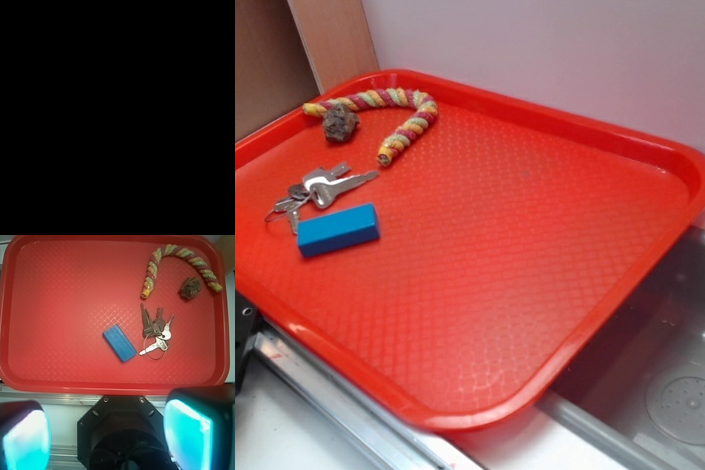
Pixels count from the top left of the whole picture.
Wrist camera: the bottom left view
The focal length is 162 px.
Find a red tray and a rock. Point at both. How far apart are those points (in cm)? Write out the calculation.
Red tray: at (57, 372), depth ≈ 28.7 cm
Rock: at (190, 288), depth ≈ 27.3 cm
Gap in the image plane ≈ 27.7 cm
Depth gap = 28.7 - 27.3 = 1.4 cm
Straight-line distance = √(gap in the image plane² + depth gap²) = √(27.7² + 1.4²) = 27.7 cm
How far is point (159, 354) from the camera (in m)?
0.289
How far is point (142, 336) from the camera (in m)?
0.290
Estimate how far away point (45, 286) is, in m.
0.294
